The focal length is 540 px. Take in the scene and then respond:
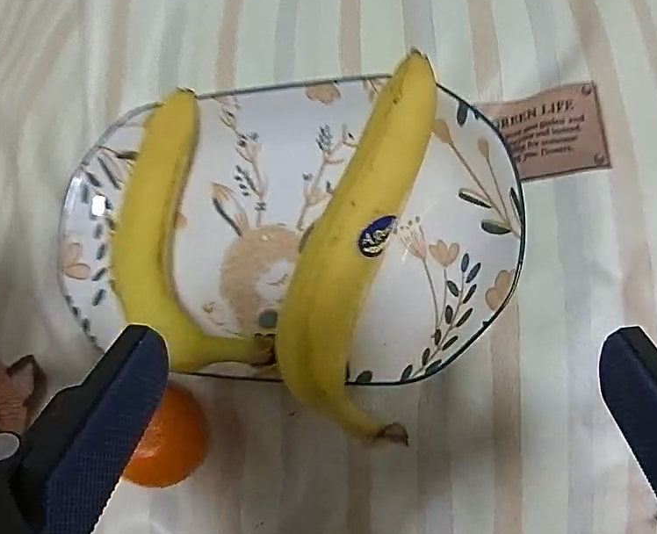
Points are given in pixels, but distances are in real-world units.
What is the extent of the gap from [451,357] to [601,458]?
0.089 metres

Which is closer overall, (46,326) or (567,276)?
(567,276)

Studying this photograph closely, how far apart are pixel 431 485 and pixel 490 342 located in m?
0.077

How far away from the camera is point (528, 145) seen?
0.858 ft

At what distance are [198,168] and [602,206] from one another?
0.236 meters

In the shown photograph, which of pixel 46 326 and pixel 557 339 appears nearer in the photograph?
pixel 557 339

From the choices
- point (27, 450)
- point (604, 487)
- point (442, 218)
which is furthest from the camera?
point (442, 218)

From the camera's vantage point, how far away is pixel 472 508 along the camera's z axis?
23.4 cm

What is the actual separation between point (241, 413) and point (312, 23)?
0.239 meters

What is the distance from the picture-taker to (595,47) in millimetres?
257

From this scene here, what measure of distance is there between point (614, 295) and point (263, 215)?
0.198 m

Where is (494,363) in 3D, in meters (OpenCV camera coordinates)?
(0.079, 0.048, 0.250)

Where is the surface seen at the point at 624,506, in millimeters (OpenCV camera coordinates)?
(131, 118, 207)

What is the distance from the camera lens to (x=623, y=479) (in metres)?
0.210

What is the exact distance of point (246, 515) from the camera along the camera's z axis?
10.64 inches

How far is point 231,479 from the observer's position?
0.913ft

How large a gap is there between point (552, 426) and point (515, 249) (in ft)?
0.292

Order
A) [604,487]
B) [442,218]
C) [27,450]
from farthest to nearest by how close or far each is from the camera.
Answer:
1. [442,218]
2. [604,487]
3. [27,450]

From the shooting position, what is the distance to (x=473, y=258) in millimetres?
268

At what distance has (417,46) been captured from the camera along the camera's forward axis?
0.973ft

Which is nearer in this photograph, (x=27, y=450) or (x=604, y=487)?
(x=27, y=450)

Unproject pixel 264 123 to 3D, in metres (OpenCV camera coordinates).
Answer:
(-0.039, -0.086, 0.317)

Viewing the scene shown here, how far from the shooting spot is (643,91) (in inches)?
9.46
